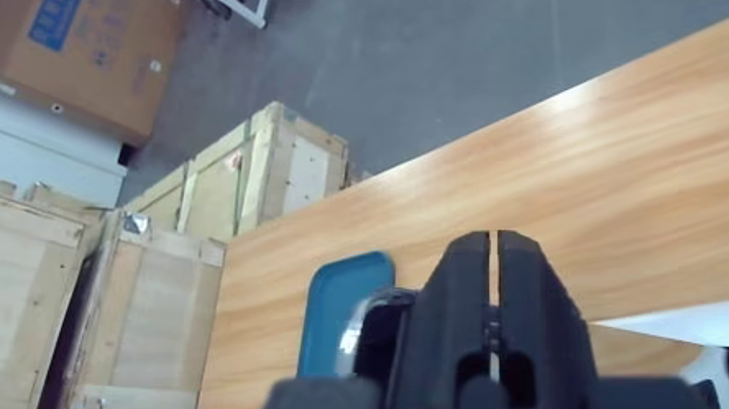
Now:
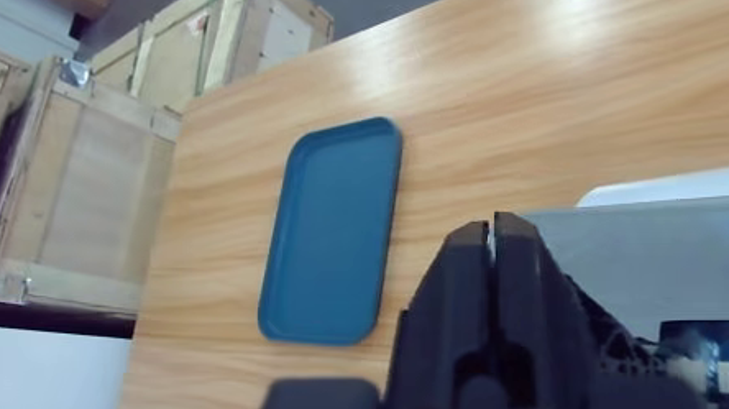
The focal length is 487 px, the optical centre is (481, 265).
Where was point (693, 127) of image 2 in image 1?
[588, 255]
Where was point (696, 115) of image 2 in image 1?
[590, 247]
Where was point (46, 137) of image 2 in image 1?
[115, 276]
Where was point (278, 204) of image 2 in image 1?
[303, 325]
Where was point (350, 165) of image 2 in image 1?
[356, 291]
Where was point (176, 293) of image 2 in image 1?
[227, 402]
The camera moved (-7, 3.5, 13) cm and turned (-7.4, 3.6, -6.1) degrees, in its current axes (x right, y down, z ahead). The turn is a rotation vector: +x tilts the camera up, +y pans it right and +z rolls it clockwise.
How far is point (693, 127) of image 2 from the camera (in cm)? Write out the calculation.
Same point in image 1: (588, 255)
Lens distortion: small
Corrected for the turn = (588, 255) rotated by (7.4, -3.6, 6.1) degrees = (561, 202)
Disparity in x = 561 - 693 = -132 px
Pixels from centre = 561 - 481 = 80 px
Depth = (focal length × move right - pixels from centre × move ahead) / disparity = (487 × (-7) - 80 × 13) / (-132) = (-3409 - 1040) / (-132) = -4449 / (-132) = 33.7 cm
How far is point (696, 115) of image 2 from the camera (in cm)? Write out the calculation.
Same point in image 1: (590, 247)
Lens distortion: small
Corrected for the turn = (590, 247) rotated by (7.4, -3.6, 6.1) degrees = (564, 194)
Disparity in x = 564 - 696 = -132 px
Pixels from centre = 564 - 481 = 83 px
Depth = (focal length × move right - pixels from centre × move ahead) / disparity = (487 × (-7) - 83 × 13) / (-132) = (-3409 - 1079) / (-132) = -4488 / (-132) = 34.0 cm
